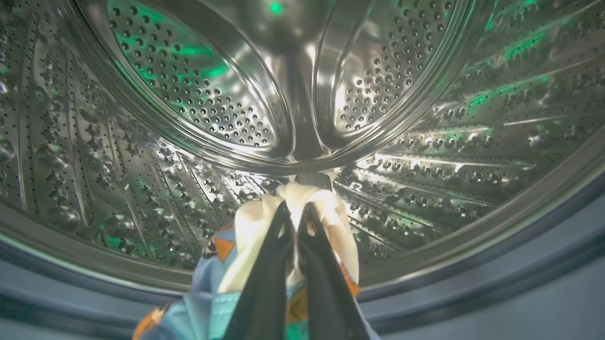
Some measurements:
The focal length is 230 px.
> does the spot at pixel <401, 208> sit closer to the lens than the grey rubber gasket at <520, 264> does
No.
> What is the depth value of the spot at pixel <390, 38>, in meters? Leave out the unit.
0.322
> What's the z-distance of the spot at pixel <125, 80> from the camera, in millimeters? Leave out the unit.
335
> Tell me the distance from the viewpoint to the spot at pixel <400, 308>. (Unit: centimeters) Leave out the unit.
15.2
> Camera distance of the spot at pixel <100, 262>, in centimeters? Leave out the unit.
14.6
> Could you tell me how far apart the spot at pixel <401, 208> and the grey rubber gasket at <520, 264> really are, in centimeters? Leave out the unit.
19.1
